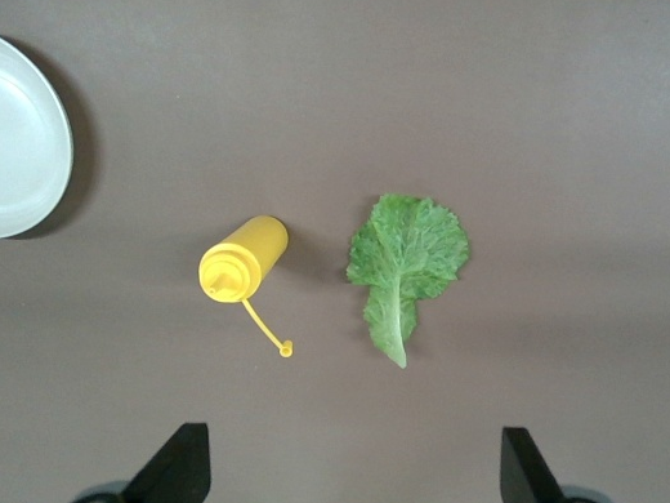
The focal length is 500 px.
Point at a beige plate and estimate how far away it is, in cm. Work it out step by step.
Pixel: (9, 138)
Edges: (25, 56), (25, 231)
Size in the image = 231 - 56 = 175 px
Actual size: about 16.5 cm
Distance from the camera = focal length * actual size / size in the image = 500 * 16.5 / 175 = 47.1 cm
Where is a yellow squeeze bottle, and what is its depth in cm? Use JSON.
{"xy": [241, 258], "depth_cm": 37.6}
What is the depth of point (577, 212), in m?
0.510
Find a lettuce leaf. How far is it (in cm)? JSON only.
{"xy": [405, 261], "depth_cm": 50.1}
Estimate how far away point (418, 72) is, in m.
0.476
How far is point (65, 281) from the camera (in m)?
0.527
